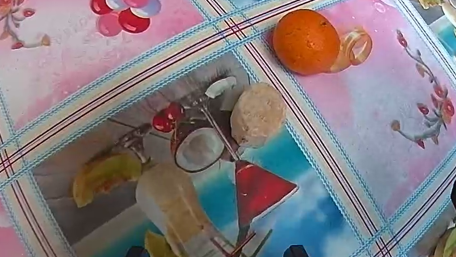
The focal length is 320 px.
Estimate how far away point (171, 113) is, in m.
0.158
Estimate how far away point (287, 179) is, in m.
0.159
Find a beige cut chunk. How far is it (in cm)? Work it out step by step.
Location: (259, 113)
Opposite edges: (234, 138), (279, 93)
Apparent size = √((279 − 234)² + (138 − 93)²) = 64 px
Actual size ≈ 2.9 cm
Depth = focal length × actual size ÷ apparent size = 320 × 2.9 ÷ 64 = 14.5 cm
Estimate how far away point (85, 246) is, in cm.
14.1
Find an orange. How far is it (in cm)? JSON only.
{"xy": [305, 40], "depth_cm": 14.7}
